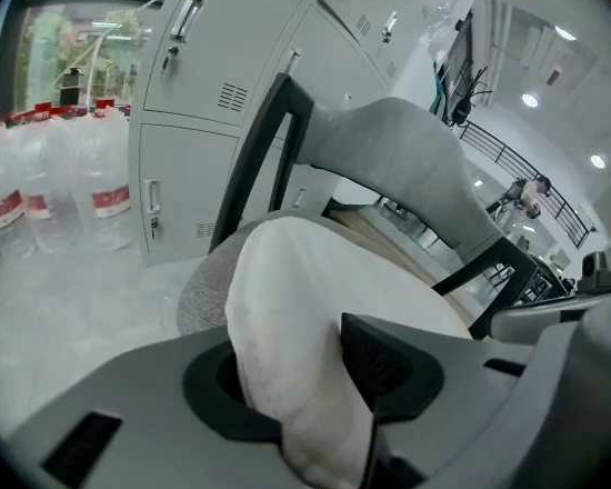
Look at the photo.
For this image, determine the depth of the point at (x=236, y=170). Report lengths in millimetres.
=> Along the camera's viewing axis, the point at (x=236, y=170) is 176 mm out.
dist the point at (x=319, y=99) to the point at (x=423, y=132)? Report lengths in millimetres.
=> Straight-line distance, the point at (x=319, y=99) to the point at (x=423, y=132): 364 mm.
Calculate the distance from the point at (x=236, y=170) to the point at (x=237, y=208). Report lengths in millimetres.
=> Straight-line distance, the point at (x=236, y=170) to the point at (x=237, y=208): 47 mm.
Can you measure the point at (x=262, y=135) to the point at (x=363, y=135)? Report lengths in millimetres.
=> A straight line from the point at (x=262, y=135) to the point at (x=363, y=135) would be 287 mm long.
